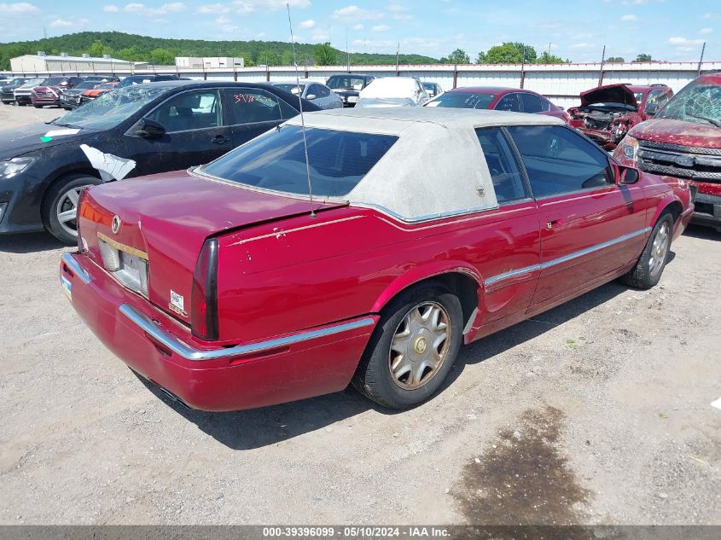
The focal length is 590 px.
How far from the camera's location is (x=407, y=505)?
8.59 feet

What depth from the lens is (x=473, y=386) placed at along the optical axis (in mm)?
3684

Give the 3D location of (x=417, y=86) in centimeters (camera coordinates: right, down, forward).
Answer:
(161, -515, 1655)

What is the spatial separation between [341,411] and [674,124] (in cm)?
655

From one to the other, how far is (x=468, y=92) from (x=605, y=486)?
961 centimetres

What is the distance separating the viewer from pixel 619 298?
5281mm

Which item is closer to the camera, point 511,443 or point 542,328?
point 511,443

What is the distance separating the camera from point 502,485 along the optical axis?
9.07ft

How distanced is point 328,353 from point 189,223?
34.8 inches

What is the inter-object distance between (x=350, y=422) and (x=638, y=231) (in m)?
3.07

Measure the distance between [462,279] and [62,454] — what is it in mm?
2295

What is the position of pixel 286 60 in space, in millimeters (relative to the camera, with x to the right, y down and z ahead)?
(-5734, -16148, 45500)

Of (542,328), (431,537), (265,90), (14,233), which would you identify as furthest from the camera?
(265,90)

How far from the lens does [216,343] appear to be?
8.29ft

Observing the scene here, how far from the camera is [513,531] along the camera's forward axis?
2482 millimetres

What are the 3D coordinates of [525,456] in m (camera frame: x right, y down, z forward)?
(0.84, 0.95, 2.99)

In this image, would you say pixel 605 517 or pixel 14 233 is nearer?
pixel 605 517

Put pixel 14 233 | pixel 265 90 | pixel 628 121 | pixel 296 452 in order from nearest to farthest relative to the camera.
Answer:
pixel 296 452 < pixel 14 233 < pixel 265 90 < pixel 628 121

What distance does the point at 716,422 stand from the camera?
11.0 ft

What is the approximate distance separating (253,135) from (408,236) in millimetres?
4765

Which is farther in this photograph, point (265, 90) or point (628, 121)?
point (628, 121)

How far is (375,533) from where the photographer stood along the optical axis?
246cm

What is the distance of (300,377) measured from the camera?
9.10ft
